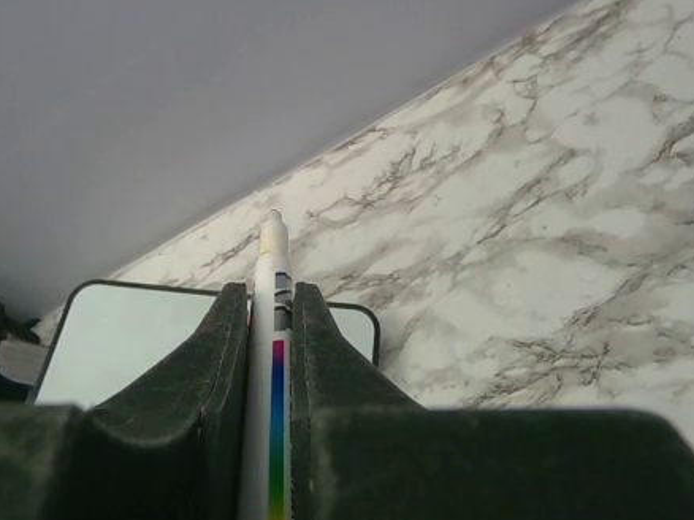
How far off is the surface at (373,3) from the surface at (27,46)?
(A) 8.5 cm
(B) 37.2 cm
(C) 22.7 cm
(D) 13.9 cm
B
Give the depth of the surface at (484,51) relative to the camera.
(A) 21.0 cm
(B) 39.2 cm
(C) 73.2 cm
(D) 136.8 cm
C
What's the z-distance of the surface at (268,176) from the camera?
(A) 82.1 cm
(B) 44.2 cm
A
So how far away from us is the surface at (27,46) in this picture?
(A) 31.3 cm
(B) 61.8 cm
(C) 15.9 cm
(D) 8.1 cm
B
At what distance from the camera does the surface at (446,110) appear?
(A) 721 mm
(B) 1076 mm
A
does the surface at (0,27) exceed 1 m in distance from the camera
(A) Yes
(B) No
B
